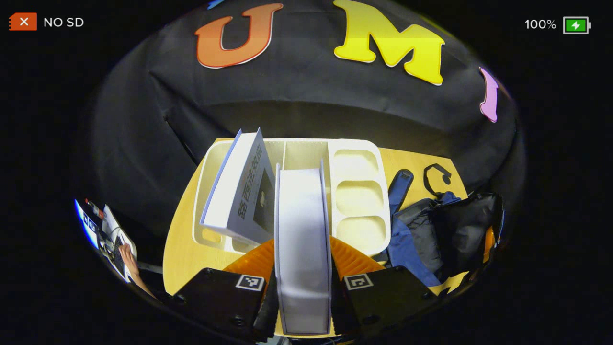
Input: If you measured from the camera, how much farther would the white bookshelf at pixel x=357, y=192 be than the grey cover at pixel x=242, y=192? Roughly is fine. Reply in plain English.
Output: Relative to the camera, the white bookshelf at pixel x=357, y=192 is deeper than the grey cover at pixel x=242, y=192 by 107 millimeters.
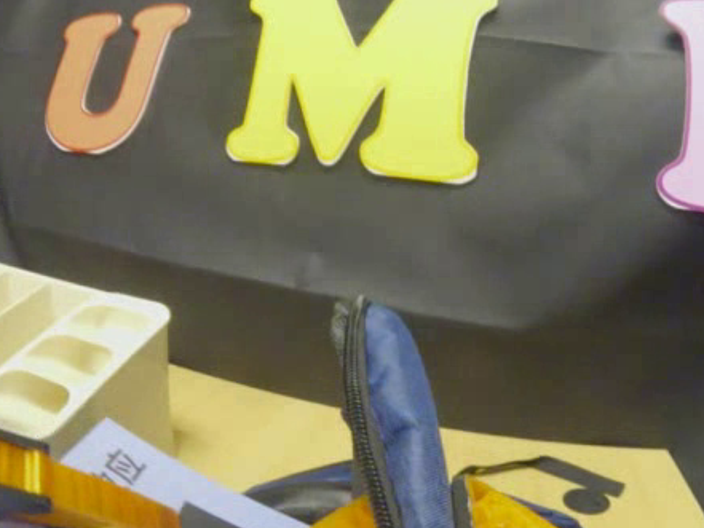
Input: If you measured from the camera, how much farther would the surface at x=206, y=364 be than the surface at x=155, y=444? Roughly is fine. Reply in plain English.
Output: Relative to the camera, the surface at x=206, y=364 is deeper than the surface at x=155, y=444 by 280 millimeters.
